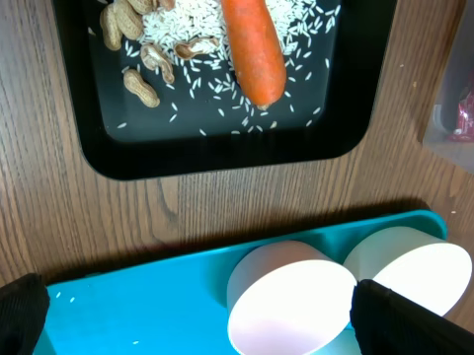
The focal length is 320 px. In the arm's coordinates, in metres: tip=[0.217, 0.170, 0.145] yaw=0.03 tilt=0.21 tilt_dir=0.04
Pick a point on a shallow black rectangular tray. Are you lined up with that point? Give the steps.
Shallow black rectangular tray: at (161, 148)
Where the gripper would land: (154, 134)
Offset right in the picture ≈ 0.004 m
Offset up in the picture ≈ -0.009 m
Picture right, in the arm's axes = (cos(yaw), sin(yaw)) = (cos(0.03), sin(0.03)) = (1.000, 0.030)
Picture up, in the arm's axes = (-sin(yaw), cos(yaw)) = (-0.030, 1.000)
Move = offset right · picture right + offset up · picture up = 0.004 · (1.000, 0.030) + (-0.009) · (-0.030, 1.000) = (0.004, -0.009) m
New position = tip + move = (0.217, 0.170) + (0.004, -0.009) = (0.221, 0.161) m
Length of the move = √(0.004² + (-0.009)²) = 0.010 m
Lined up (within 0.02 m)? 0.010 < 0.02, so yes
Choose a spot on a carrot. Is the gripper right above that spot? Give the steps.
Carrot: at (255, 44)
Where the gripper would land: (154, 134)
Offset right in the picture ≈ 0.059 m
Offset up in the picture ≈ 0.061 m
Picture right, in the arm's axes = (cos(yaw), sin(yaw)) = (cos(0.03), sin(0.03)) = (1.000, 0.030)
Picture up, in the arm's axes = (-sin(yaw), cos(yaw)) = (-0.030, 1.000)
Move = offset right · picture right + offset up · picture up = 0.059 · (1.000, 0.030) + 0.061 · (-0.030, 1.000) = (0.057, 0.063) m
New position = tip + move = (0.217, 0.170) + (0.057, 0.063) = (0.274, 0.233) m
Length of the move = √(0.057² + 0.063²) = 0.085 m
Lined up (within 0.02 m)? 0.085 ≥ 0.02, so no
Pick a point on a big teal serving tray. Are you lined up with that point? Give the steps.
Big teal serving tray: at (145, 309)
Where the gripper would land: (154, 134)
Offset right in the picture ≈ -0.018 m
Offset up in the picture ≈ -0.171 m
Picture right, in the arm's axes = (cos(yaw), sin(yaw)) = (cos(0.03), sin(0.03)) = (1.000, 0.030)
Picture up, in the arm's axes = (-sin(yaw), cos(yaw)) = (-0.030, 1.000)
Move = offset right · picture right + offset up · picture up = -0.018 · (1.000, 0.030) + (-0.171) · (-0.030, 1.000) = (-0.013, -0.172) m
New position = tip + move = (0.217, 0.170) + (-0.013, -0.172) = (0.204, -0.002) m
Length of the move = √((-0.013)² + (-0.172)²) = 0.172 m
Lined up (within 0.02 m)? 0.172 ≥ 0.02, so no
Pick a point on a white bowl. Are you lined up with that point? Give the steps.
White bowl: at (420, 265)
Where the gripper would land: (154, 134)
Offset right in the picture ≈ 0.224 m
Offset up in the picture ≈ -0.120 m
Picture right, in the arm's axes = (cos(yaw), sin(yaw)) = (cos(0.03), sin(0.03)) = (1.000, 0.030)
Picture up, in the arm's axes = (-sin(yaw), cos(yaw)) = (-0.030, 1.000)
Move = offset right · picture right + offset up · picture up = 0.224 · (1.000, 0.030) + (-0.120) · (-0.030, 1.000) = (0.228, -0.113) m
New position = tip + move = (0.217, 0.170) + (0.228, -0.113) = (0.445, 0.057) m
Length of the move = √(0.228² + (-0.113)²) = 0.254 m
Lined up (within 0.02 m)? 0.254 ≥ 0.02, so no
